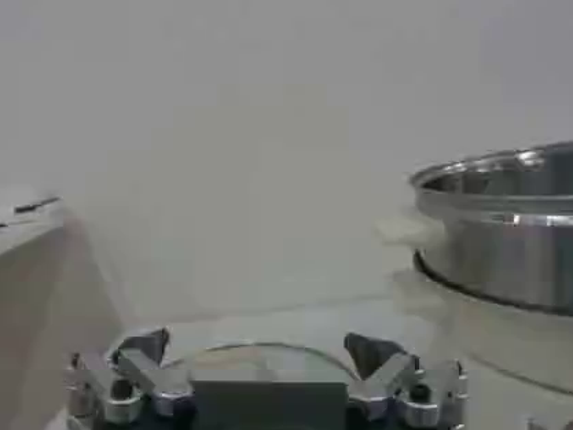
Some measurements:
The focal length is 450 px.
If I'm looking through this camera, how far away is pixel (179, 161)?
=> about 71.2 centimeters
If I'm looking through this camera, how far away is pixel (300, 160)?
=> about 70.8 centimeters
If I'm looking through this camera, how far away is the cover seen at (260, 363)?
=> about 58.3 centimeters
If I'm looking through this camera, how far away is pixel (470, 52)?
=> about 67.1 centimeters
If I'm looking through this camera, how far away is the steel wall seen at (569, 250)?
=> about 27.1 centimeters
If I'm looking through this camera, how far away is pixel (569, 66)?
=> about 66.8 centimeters
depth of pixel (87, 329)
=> about 77.2 centimeters
